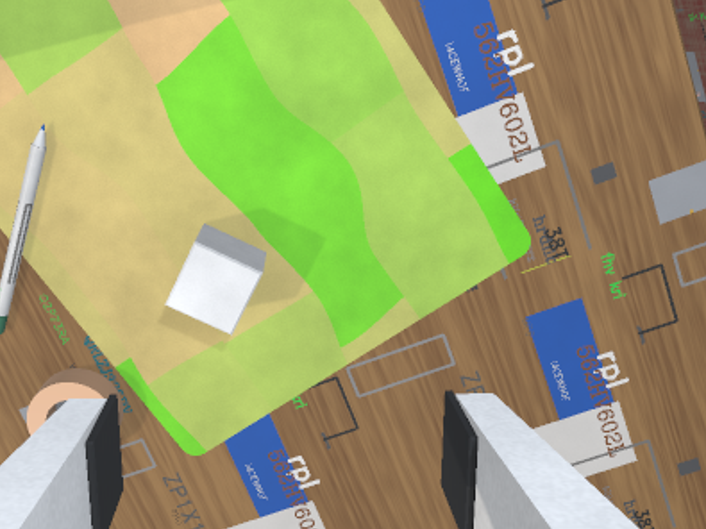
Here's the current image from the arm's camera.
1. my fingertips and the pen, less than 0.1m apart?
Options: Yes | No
No
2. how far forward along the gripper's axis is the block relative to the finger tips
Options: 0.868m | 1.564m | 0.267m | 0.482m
0.267m
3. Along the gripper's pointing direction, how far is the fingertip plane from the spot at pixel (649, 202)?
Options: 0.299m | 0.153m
0.299m
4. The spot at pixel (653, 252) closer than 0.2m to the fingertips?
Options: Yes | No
No
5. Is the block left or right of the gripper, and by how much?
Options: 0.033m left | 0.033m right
0.033m left
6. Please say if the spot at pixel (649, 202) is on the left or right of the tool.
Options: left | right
right
